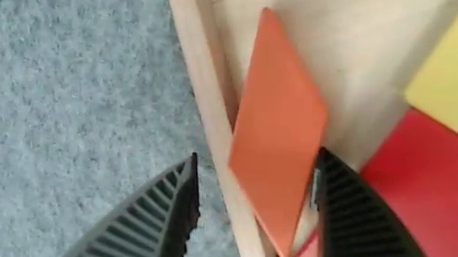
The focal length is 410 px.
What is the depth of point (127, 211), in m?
0.101
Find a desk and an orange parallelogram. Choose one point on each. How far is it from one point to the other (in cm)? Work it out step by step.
Desk: pixel (38, 75), depth ≈ 20.1 cm
Orange parallelogram: pixel (278, 130), depth ≈ 13.0 cm
Gap across the image ≈ 11.2 cm
Depth gap = 20.1 - 13.0 = 7.1 cm
Total distance = √(gap across the image² + depth gap²) = √(11.2² + 7.1²) = 13.3 cm
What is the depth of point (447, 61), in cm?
10.7
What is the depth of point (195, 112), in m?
0.162
